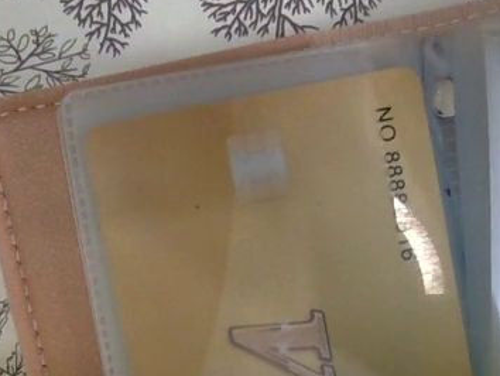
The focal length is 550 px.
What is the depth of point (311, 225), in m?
0.091
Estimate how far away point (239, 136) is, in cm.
9.0
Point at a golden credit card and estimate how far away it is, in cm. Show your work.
Location: (256, 238)
Endpoints: (126, 357), (455, 297)
Size in pixels = sqrt((455 - 126)**2 + (357 - 297)**2) = 334 px
Real size ~ 5.6 cm
Distance = focal length * real size / size in pixels = 550 * 5.6 / 334 = 9.2 cm
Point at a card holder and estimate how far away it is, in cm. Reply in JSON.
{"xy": [23, 280], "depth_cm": 9.7}
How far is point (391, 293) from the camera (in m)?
0.091
